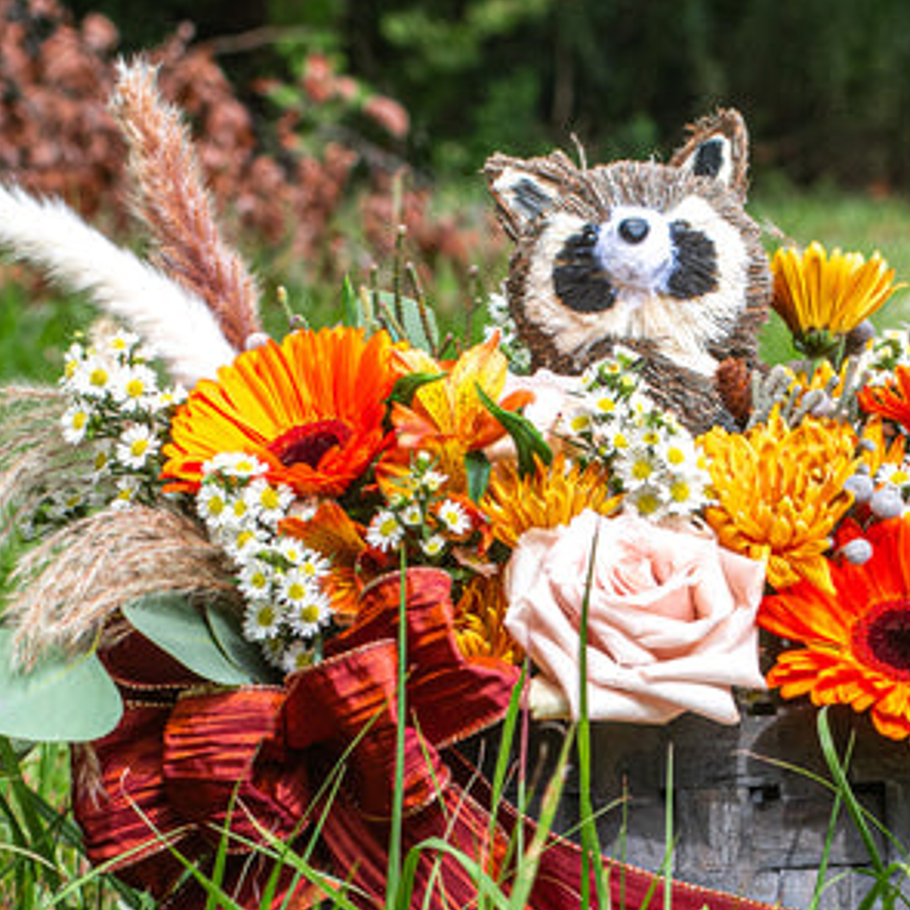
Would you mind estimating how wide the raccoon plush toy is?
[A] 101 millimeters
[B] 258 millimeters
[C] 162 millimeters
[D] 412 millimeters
A

